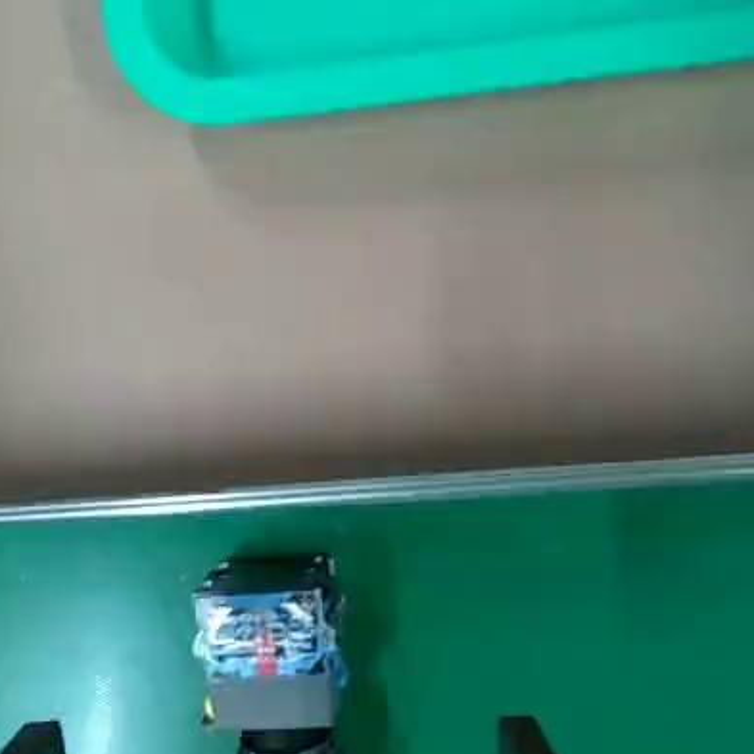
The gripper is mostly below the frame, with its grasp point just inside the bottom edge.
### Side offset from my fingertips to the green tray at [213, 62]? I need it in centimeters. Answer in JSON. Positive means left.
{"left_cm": 3.2}

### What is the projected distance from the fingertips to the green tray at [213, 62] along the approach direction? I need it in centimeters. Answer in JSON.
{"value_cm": 12.7}

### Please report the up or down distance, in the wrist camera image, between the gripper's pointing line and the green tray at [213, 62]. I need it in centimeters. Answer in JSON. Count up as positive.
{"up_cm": 18.3}

